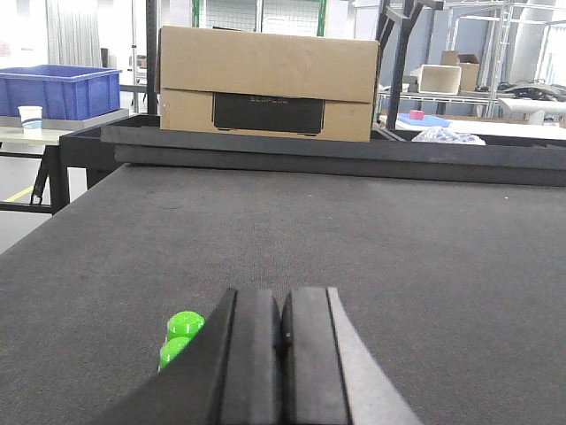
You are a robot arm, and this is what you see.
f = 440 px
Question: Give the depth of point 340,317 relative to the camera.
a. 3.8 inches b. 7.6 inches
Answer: a

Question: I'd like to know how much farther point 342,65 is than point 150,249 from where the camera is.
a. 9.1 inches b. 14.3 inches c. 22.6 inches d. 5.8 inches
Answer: b

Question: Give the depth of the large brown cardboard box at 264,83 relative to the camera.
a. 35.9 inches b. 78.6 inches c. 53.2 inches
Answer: a

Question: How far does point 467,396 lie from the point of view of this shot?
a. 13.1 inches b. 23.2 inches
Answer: a

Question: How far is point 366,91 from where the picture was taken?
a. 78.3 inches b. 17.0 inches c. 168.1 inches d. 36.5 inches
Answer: d

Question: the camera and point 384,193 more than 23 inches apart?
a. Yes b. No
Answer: a

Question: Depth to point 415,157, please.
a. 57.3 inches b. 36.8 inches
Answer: b

